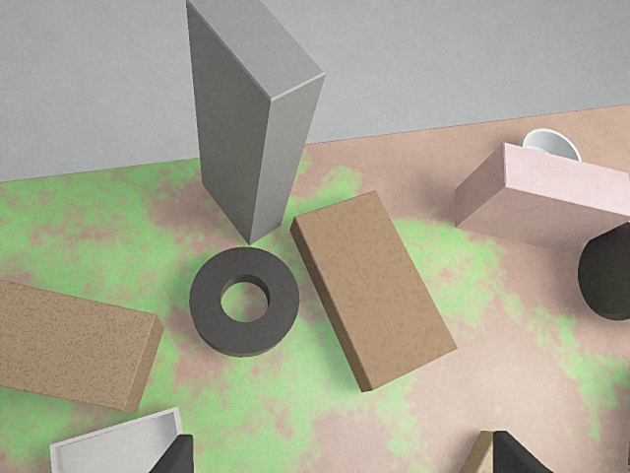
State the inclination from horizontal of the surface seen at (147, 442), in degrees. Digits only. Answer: 0
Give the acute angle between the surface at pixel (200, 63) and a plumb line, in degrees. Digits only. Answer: 0
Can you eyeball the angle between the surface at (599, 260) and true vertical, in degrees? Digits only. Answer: 0
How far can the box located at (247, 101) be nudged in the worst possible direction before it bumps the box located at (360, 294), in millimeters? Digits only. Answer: 7
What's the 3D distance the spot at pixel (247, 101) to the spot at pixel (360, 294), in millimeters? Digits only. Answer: 155
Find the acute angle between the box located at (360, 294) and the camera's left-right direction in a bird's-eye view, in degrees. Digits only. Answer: 66
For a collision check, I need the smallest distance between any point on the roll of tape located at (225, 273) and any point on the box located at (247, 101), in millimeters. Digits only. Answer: 8
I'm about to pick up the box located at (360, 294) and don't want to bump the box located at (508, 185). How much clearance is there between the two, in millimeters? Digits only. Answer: 62
